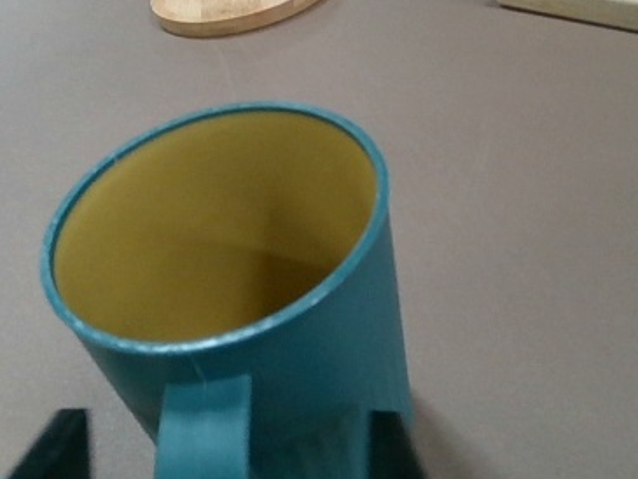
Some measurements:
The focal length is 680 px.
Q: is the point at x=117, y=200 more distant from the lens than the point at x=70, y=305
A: Yes.
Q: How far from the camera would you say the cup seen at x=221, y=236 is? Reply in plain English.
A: I'd estimate 212 millimeters.
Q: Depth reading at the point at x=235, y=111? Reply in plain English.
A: The camera is 185 millimeters from the point at x=235, y=111.
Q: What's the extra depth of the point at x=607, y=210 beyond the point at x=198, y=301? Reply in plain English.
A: 49 millimeters, approximately.
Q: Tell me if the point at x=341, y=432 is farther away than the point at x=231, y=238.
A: No.
